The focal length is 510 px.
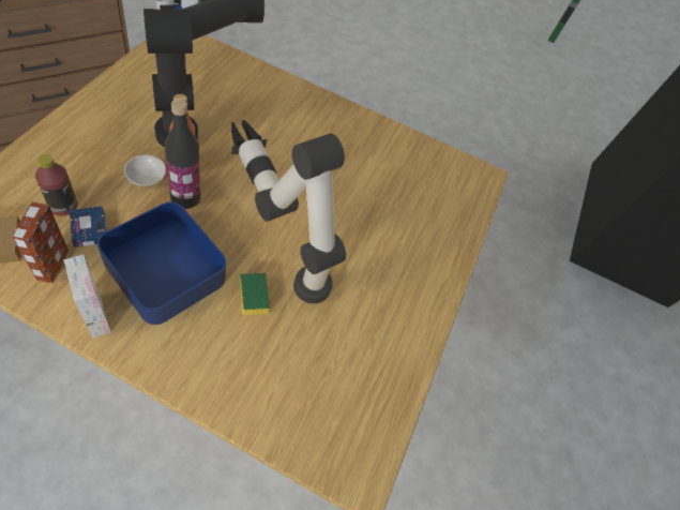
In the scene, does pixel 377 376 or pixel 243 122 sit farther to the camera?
pixel 243 122

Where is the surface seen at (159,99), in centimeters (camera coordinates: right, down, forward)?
(-44.4, -38.1, 120.7)

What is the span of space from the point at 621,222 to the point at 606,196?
0.248 m

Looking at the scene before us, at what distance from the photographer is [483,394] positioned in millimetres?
1870

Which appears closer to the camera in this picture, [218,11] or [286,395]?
[286,395]

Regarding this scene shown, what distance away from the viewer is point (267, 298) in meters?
1.120

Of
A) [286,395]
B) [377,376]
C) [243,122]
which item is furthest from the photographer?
[243,122]

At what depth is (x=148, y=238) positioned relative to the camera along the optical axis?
46.18 inches

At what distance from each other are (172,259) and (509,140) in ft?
6.774

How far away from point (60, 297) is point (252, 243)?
1.457ft

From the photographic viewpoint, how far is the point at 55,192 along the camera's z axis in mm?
1090

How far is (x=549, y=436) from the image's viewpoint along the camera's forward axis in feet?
6.027

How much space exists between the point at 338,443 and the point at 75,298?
0.577 meters

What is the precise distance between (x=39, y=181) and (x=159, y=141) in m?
0.349

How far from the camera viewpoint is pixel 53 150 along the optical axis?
125.8 cm

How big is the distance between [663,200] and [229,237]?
1.592 metres

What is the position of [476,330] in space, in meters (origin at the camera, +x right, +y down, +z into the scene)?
(0.520, 0.293, 2.012)

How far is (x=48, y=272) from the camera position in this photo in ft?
3.390

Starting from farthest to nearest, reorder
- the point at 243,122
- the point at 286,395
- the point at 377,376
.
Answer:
the point at 243,122 > the point at 377,376 > the point at 286,395

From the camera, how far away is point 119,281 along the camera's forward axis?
3.456ft

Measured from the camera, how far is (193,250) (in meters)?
1.182

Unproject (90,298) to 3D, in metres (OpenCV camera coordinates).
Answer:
(-0.461, 0.080, 0.899)
